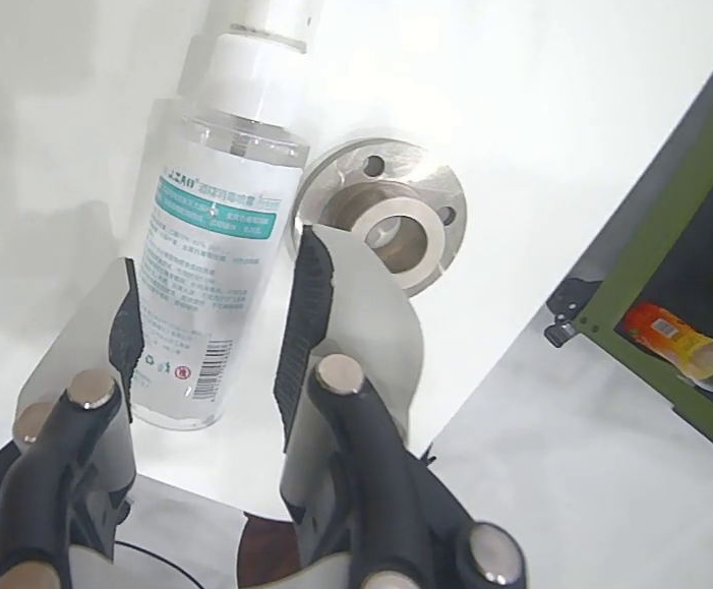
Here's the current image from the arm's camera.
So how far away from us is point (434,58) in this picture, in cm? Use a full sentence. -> The depth of point (434,58) is 15.2 cm.
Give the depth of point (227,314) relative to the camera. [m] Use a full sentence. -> Along the camera's viewing axis, point (227,314) is 0.137 m out.
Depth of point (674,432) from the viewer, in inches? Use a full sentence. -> The camera sees point (674,432) at a depth of 46.9 in.
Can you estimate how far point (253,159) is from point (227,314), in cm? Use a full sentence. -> Between point (227,314) and point (253,159), the distance is 4.5 cm.
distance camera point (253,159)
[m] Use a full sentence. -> Along the camera's viewing axis, point (253,159) is 0.120 m out.
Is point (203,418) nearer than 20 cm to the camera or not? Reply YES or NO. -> YES
